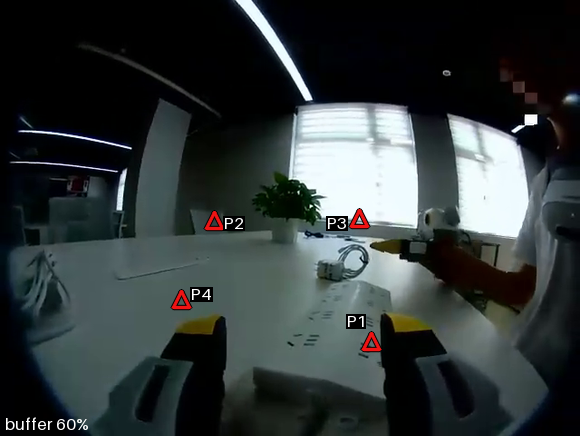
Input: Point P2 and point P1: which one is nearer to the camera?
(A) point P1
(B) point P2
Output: (A)
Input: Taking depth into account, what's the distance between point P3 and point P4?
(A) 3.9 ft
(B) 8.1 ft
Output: (B)
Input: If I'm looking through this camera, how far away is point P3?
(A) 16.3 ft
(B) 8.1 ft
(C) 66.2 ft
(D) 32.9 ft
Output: (B)
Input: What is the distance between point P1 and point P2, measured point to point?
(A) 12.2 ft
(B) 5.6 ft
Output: (B)
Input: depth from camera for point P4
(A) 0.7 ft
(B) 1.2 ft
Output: (A)
